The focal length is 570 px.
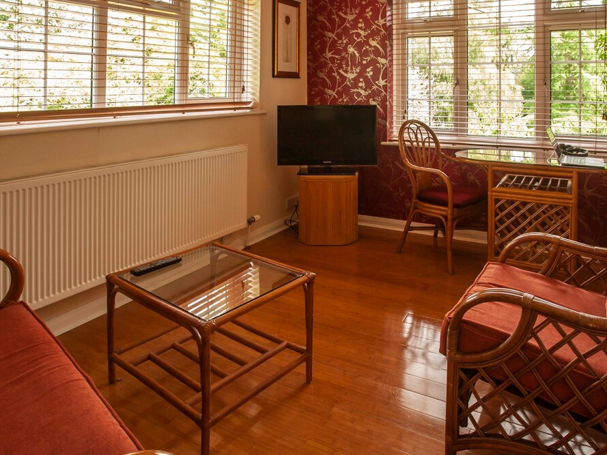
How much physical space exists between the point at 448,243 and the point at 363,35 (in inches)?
75.6

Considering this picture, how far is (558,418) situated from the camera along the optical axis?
2.09 m

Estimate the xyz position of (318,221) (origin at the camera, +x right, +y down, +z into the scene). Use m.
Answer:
(0.11, -0.05, 4.31)

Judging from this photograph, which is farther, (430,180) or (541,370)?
(430,180)

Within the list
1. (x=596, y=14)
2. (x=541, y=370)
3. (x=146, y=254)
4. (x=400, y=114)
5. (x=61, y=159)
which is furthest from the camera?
(x=400, y=114)

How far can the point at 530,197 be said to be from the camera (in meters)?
3.41

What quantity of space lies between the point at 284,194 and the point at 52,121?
2253 mm

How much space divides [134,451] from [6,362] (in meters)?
0.59

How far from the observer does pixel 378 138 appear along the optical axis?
15.5 feet

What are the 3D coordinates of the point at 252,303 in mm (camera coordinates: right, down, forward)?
(-182, 269, 2029)

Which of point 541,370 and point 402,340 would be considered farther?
point 402,340

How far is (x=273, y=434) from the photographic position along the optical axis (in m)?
2.02

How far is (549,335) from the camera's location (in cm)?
182

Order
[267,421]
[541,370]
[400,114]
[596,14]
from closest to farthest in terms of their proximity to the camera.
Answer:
[541,370] → [267,421] → [596,14] → [400,114]

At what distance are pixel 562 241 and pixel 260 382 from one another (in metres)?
1.31

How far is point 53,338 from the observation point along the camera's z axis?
1.75 meters

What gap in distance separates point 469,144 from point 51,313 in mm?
3130

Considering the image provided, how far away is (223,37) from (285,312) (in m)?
1.97

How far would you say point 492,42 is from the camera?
4.16 meters

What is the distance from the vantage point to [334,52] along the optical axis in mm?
4757

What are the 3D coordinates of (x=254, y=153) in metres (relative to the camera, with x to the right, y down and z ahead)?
(-0.37, -0.55, 4.27)

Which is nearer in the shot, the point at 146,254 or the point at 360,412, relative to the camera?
the point at 360,412

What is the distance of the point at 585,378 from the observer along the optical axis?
64.0 inches
